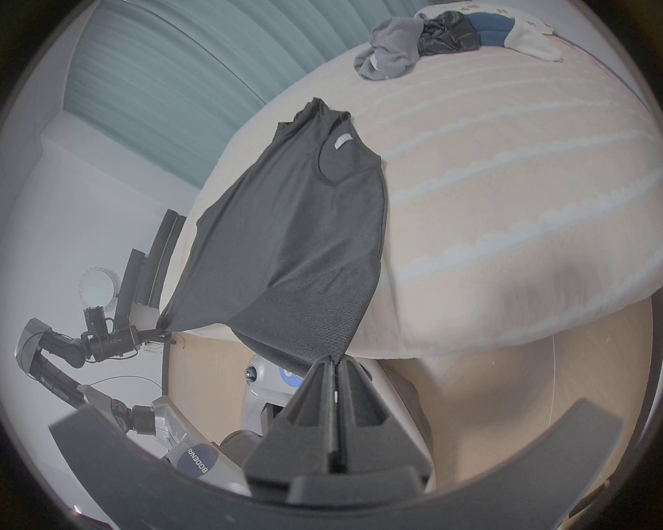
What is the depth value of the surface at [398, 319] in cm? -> 13.4 centimetres.
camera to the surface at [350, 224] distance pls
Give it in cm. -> 17.5 centimetres.
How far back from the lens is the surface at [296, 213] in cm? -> 21.1 centimetres.
